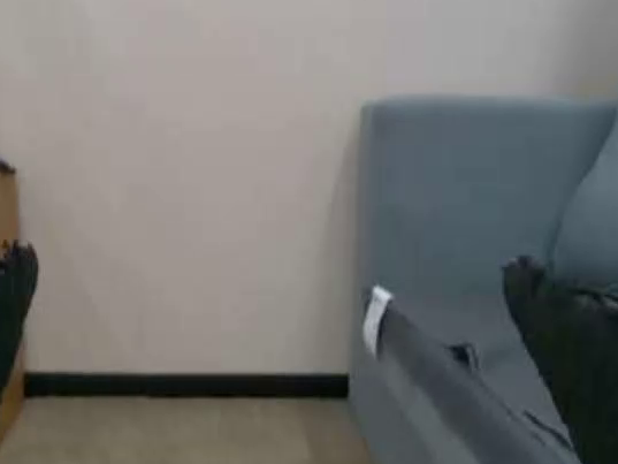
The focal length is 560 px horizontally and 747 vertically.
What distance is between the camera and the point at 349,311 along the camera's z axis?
1.440 m

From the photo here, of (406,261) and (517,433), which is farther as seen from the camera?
(406,261)

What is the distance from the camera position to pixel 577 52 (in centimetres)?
146.7

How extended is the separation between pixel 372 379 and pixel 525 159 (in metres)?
0.493

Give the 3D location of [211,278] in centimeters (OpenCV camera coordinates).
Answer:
(-24.6, 8.5, 136.7)

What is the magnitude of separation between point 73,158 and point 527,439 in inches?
42.18

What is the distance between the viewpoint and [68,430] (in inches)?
46.57

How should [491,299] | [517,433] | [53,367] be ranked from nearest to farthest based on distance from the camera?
[517,433] → [491,299] → [53,367]

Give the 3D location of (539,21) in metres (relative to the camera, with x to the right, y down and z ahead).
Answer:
(0.534, -0.373, 1.443)

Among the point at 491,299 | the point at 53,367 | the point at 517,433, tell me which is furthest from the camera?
the point at 53,367

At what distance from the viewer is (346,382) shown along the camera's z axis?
1449 mm

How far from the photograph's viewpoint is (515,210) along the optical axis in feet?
4.225

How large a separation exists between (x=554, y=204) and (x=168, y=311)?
0.889 m

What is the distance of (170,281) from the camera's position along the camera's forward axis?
4.427 ft

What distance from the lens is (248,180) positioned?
4.468ft

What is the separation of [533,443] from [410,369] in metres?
0.305

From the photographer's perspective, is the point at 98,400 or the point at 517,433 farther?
the point at 98,400

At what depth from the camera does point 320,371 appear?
4.734 ft

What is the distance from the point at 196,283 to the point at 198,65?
15.57 inches

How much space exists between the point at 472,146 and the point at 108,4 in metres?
0.852

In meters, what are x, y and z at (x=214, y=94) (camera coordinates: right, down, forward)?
(-0.229, -0.245, 1.328)

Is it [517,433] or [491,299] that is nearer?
[517,433]

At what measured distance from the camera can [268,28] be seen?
1.335 meters
